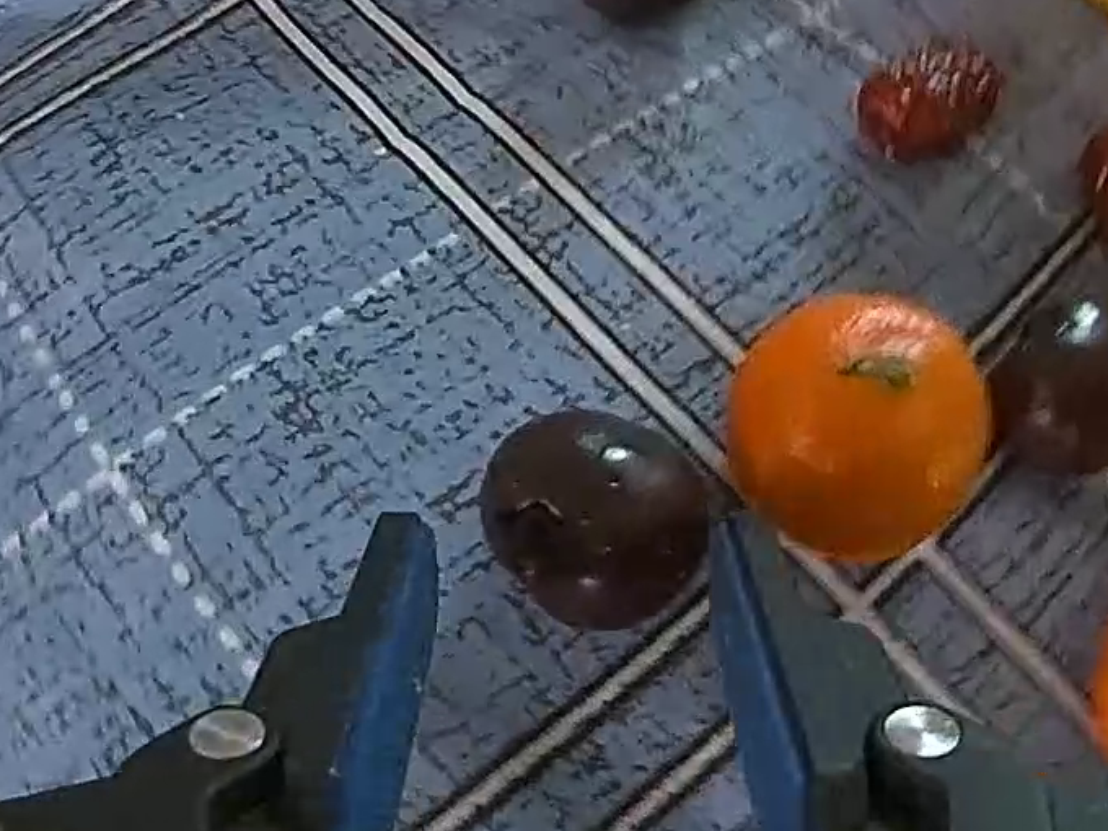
[request] So if the dark plum at pixel 597,515 were to go to where the big orange at pixel 857,426 is, what's that move in the camera's left/right, up/down and forward/back? Answer in millimetres. Count right and up and forward as positive.
[reply] (+33, +11, +0)
[request] Is the dark plum narrow enough for a parallel gripper with a 10 mm stroke? Yes or no?
[reply] no
